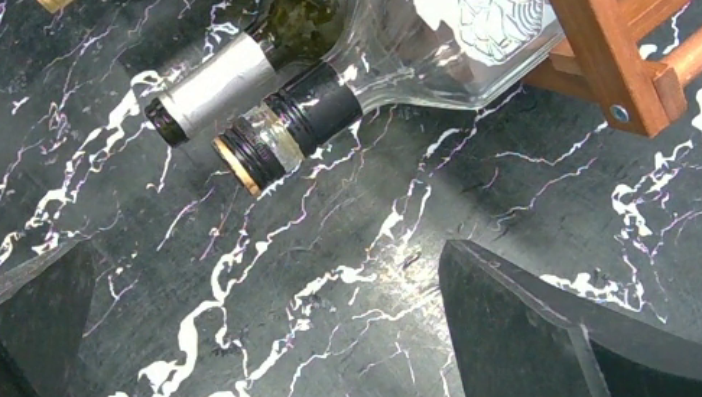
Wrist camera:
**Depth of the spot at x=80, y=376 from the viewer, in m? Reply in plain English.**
In this image, the depth of the spot at x=80, y=376 is roughly 0.370 m.

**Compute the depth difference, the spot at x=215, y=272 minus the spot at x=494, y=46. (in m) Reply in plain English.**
The offset in depth of the spot at x=215, y=272 relative to the spot at x=494, y=46 is 0.150 m.

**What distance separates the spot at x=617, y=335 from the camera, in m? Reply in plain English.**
Seen from the camera, the spot at x=617, y=335 lies at a depth of 0.091 m.

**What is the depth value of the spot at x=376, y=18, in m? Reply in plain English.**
The spot at x=376, y=18 appears at a camera distance of 0.234 m.

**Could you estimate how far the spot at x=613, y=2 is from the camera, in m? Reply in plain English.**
From the lens, the spot at x=613, y=2 is about 0.202 m away.

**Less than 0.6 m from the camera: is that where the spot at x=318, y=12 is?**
Yes.

